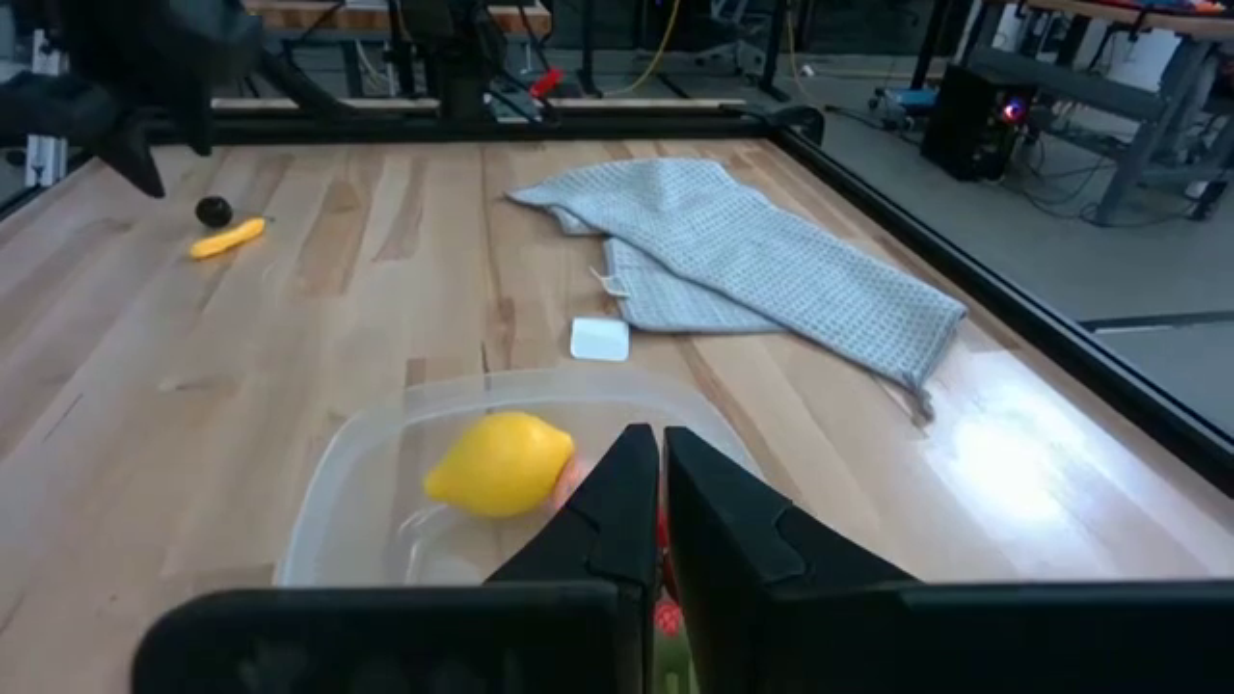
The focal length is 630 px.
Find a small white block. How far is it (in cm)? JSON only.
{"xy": [602, 334], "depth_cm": 40.1}
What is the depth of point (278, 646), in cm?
3.5
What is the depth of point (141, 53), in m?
0.391
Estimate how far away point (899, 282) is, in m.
0.455
